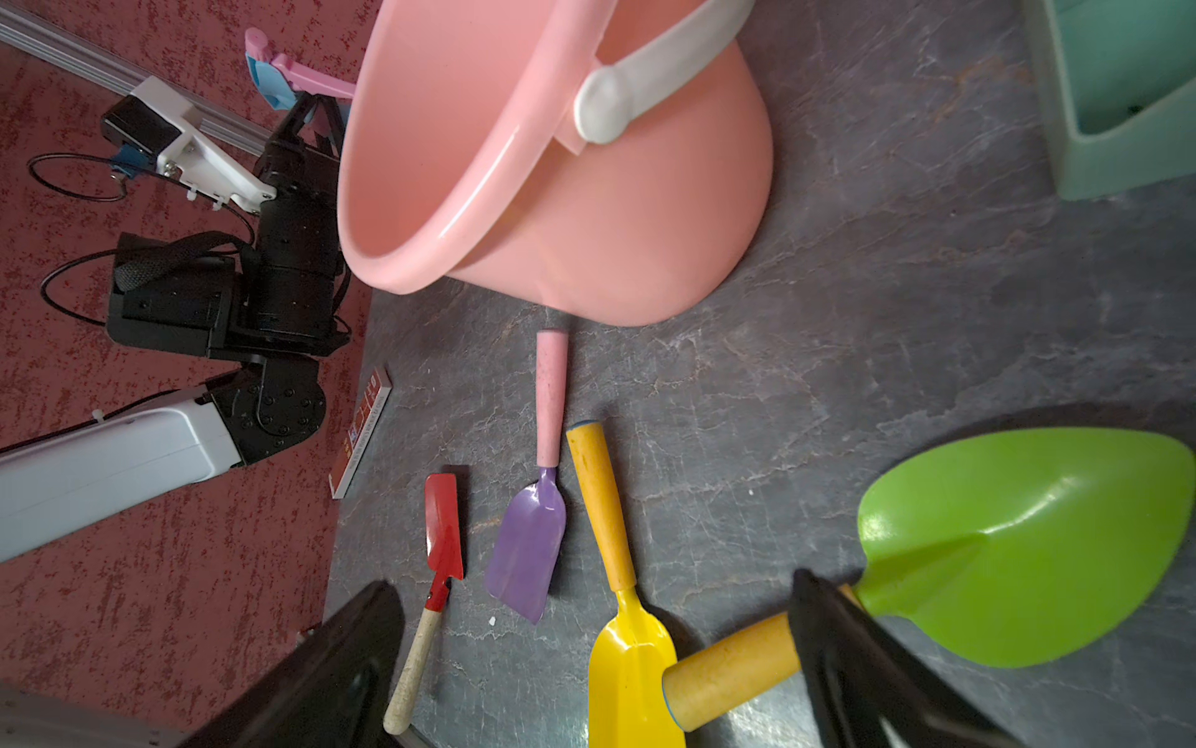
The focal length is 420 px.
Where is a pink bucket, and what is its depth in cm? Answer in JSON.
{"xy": [608, 232], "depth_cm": 18.5}
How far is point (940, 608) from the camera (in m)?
0.173
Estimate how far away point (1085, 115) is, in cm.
16.8
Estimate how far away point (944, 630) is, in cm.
17.1
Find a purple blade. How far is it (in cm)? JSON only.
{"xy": [521, 565], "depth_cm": 33.2}
